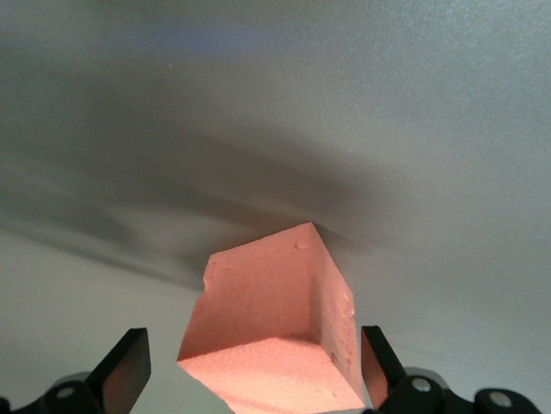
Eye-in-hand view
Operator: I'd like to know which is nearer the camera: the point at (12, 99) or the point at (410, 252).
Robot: point at (12, 99)
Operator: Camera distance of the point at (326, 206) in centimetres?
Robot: 17.1
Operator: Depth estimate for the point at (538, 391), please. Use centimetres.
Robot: 25.7
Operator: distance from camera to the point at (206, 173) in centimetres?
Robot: 16.5
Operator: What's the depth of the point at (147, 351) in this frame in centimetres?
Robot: 14.9
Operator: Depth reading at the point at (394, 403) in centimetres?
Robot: 9.6
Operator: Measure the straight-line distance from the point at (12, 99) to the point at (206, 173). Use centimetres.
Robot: 8.5
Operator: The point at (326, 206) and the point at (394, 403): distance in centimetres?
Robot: 9.2
